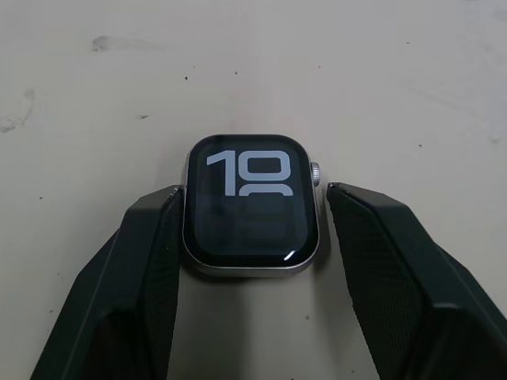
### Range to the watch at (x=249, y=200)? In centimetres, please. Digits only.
9.2

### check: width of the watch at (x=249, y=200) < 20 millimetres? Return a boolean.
false

